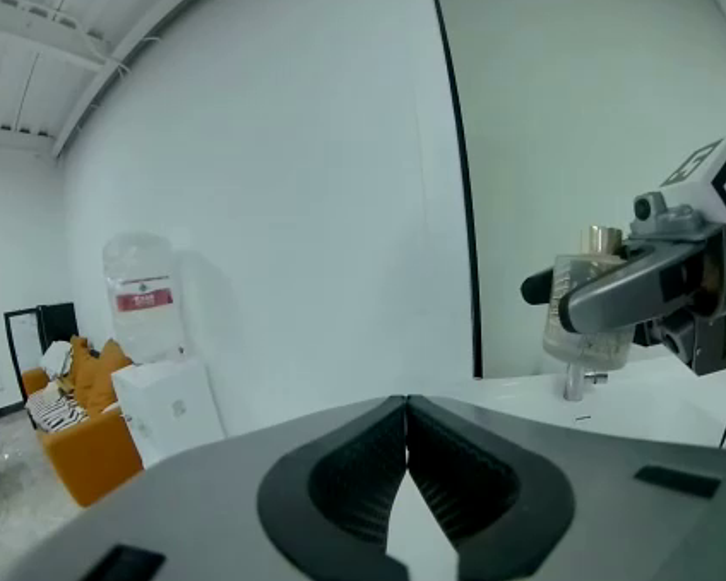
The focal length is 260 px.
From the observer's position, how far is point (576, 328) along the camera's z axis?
0.110 m

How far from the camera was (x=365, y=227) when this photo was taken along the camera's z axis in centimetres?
68.0

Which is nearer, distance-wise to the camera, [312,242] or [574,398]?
[574,398]

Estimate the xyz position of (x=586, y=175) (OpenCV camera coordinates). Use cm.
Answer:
(67.8, -35.4, 57.2)

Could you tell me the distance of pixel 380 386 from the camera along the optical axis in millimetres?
725

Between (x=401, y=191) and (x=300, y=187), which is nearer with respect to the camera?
(x=401, y=191)

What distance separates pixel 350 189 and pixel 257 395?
790mm

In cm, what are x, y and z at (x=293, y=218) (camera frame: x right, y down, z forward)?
(-21.2, -21.4, 76.2)

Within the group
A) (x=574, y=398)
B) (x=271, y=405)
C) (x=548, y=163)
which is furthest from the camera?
(x=271, y=405)

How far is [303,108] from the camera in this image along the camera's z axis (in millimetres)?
711

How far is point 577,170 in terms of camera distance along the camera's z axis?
0.580 metres

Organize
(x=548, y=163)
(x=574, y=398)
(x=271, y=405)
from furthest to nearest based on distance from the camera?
(x=271, y=405)
(x=548, y=163)
(x=574, y=398)

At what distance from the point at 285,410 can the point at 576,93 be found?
4.857 feet

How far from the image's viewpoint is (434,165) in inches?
23.26

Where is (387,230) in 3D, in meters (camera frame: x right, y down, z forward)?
(0.063, -0.156, 0.657)

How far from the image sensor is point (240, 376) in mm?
942

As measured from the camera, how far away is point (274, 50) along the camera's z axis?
734 millimetres

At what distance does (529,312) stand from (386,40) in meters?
0.957

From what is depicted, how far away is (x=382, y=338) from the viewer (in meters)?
0.701

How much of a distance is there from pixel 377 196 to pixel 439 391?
553 millimetres

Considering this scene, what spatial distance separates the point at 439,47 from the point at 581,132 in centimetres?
51.9

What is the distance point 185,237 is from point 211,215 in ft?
0.617
